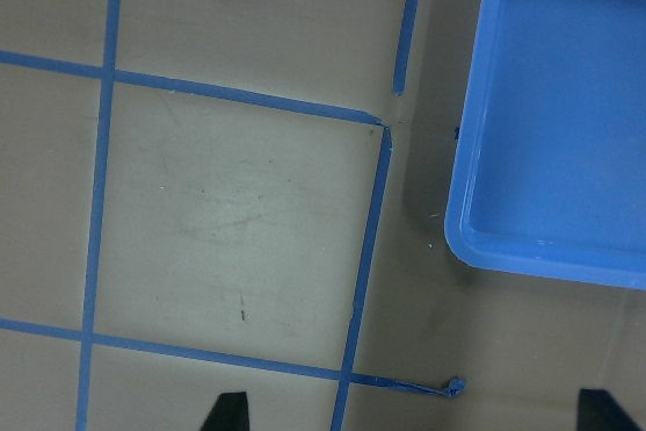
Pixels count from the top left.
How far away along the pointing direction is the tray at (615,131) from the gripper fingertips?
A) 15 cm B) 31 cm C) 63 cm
B) 31 cm

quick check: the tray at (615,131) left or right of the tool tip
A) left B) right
B) right

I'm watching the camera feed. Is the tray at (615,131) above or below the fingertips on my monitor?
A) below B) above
B) above

